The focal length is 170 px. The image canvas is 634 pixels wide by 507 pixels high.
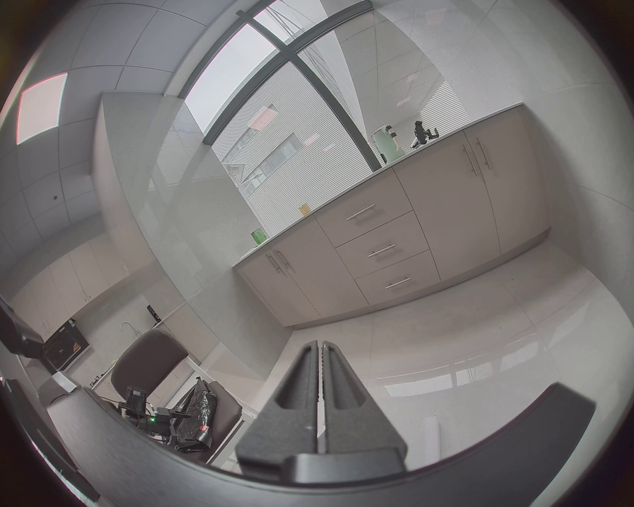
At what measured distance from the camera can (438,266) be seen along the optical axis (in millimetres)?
784

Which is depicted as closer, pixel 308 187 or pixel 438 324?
pixel 438 324

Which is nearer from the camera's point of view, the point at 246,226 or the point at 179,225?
the point at 179,225

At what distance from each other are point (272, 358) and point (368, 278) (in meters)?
0.957

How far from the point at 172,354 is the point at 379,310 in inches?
47.68

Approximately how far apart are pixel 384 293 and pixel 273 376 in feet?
3.204

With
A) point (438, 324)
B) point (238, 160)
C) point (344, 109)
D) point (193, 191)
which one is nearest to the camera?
point (438, 324)

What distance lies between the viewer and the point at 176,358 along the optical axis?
0.552 metres

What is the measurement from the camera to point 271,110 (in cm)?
112.5

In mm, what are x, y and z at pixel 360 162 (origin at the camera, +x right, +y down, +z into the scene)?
(314, -667, 1140)

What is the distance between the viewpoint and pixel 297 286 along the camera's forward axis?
3.750 feet

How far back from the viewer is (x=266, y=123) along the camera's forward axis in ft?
3.908

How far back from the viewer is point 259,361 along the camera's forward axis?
108.1 cm

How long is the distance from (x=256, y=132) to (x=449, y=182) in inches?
58.70

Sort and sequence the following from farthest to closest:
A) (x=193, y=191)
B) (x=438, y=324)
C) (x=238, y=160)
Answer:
1. (x=238, y=160)
2. (x=193, y=191)
3. (x=438, y=324)

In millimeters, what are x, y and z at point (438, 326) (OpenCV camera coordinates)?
(611, 368, 716)

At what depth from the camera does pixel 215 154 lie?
57.83 inches

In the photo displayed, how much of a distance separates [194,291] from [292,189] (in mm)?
1069

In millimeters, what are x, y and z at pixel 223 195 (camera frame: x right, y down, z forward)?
(-867, -539, 1402)

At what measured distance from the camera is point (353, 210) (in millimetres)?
804

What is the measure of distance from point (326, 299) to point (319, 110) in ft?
4.502

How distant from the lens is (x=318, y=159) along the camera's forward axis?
1212mm
